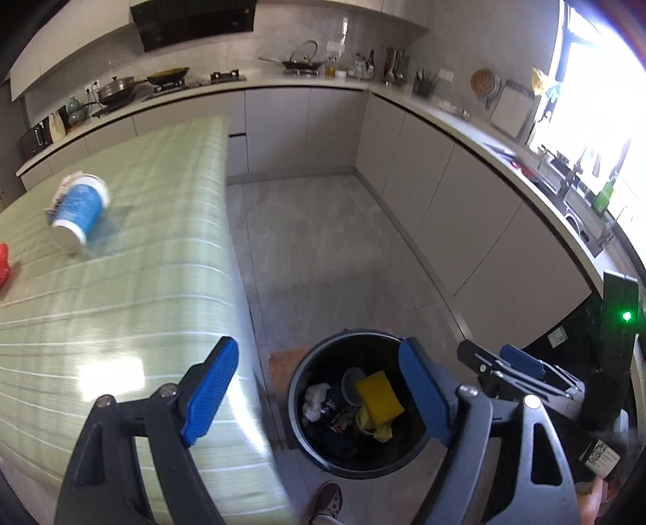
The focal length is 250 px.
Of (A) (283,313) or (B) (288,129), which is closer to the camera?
(A) (283,313)

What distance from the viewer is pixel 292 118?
4.602ft

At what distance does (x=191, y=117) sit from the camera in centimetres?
116.9

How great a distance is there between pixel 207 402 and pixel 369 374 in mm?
454

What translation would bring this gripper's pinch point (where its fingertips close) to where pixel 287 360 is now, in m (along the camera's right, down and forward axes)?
(-0.072, 0.186, 0.480)

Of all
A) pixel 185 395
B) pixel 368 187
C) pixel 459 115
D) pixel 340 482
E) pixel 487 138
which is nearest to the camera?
pixel 185 395

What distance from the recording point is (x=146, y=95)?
44.01 inches

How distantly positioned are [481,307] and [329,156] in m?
1.473

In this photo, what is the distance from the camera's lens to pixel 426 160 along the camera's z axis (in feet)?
3.571

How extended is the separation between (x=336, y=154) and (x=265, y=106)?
66.9 centimetres

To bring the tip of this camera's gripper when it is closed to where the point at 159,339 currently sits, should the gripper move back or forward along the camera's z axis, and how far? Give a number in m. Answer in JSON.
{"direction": "forward", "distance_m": 0.024}

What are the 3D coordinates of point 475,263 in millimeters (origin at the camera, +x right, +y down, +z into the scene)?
(729, -52, 949)

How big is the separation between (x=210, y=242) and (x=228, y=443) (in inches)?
6.90

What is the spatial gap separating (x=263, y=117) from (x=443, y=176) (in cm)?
115.7

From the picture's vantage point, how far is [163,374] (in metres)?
0.139

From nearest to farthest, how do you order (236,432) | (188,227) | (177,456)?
(177,456)
(236,432)
(188,227)

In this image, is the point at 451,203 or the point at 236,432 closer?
the point at 236,432

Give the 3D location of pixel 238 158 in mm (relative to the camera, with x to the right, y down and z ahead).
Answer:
(-547, -827, 1550)

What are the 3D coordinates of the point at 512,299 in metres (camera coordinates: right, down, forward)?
(0.811, 0.100, 0.767)

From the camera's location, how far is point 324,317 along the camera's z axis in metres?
1.122

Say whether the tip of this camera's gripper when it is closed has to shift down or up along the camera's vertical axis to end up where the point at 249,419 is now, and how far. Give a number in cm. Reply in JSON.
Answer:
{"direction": "down", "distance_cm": 5.8}

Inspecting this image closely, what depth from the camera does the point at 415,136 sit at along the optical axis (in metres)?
1.095

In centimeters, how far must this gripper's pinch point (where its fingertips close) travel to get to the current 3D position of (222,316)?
8.5

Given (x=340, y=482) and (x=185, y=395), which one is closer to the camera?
(x=185, y=395)

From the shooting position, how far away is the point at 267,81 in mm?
1152

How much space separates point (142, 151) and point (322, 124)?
143.9 centimetres

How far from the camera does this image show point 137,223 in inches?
9.18
